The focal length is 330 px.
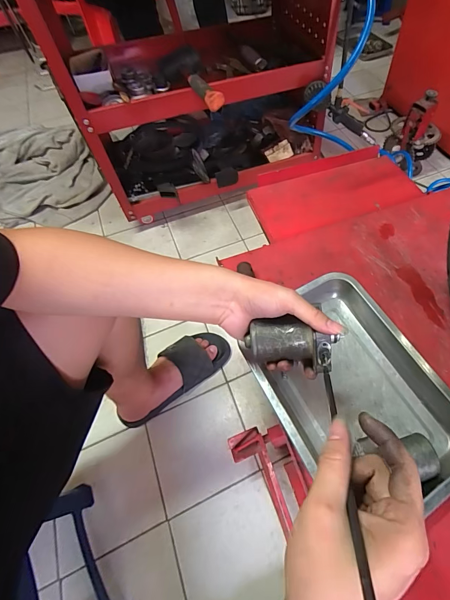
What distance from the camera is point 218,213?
1.131 m

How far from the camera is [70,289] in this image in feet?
1.200

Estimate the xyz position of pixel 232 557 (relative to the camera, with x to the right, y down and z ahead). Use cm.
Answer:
(2.7, 47.1, 69.2)

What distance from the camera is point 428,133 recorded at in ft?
3.249

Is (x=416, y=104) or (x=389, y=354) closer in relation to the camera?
(x=389, y=354)

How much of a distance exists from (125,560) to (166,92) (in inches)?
38.61

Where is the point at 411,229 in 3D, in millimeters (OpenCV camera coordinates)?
(368, -140, 589)

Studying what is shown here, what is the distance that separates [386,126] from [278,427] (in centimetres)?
129.4

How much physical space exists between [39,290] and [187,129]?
105.5cm

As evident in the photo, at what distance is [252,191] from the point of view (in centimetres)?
72.0

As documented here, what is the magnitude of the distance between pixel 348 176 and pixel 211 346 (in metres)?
0.524

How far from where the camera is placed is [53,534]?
758mm

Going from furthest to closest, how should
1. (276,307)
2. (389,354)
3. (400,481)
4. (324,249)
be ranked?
1. (324,249)
2. (389,354)
3. (276,307)
4. (400,481)

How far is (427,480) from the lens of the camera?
386 mm

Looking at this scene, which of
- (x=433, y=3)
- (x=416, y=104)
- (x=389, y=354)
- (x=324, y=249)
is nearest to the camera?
(x=389, y=354)

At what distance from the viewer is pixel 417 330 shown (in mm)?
502

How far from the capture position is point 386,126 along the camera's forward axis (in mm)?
1261

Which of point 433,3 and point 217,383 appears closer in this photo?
point 217,383

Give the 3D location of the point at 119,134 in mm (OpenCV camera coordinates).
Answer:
(-389, -646, 1293)

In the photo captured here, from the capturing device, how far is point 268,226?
656 mm

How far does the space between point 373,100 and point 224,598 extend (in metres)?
1.706

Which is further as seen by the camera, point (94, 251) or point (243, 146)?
point (243, 146)

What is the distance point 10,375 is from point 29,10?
676mm
